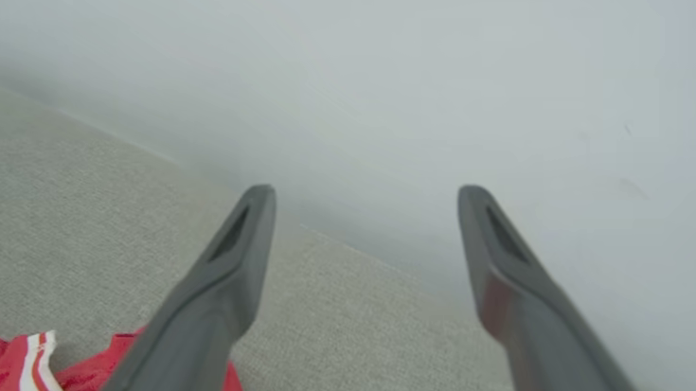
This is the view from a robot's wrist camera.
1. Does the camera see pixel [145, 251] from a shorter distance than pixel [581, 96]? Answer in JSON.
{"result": true}
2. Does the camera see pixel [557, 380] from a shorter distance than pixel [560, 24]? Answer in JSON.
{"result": true}
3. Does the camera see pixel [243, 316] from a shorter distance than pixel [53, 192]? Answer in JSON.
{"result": true}
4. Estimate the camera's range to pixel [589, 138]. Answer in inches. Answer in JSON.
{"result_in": 16.8}
